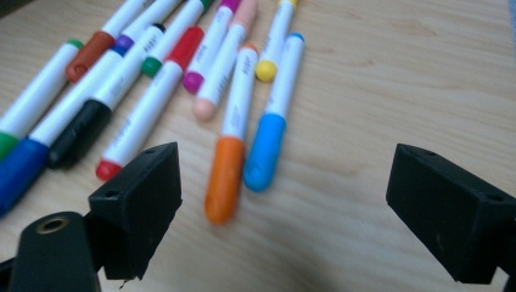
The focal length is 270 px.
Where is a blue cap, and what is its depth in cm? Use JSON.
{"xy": [262, 161], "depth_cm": 14.4}
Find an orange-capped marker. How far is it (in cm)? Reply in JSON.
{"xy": [223, 191], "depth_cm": 13.4}
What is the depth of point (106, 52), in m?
0.191
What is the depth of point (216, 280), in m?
0.127
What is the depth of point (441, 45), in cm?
22.5
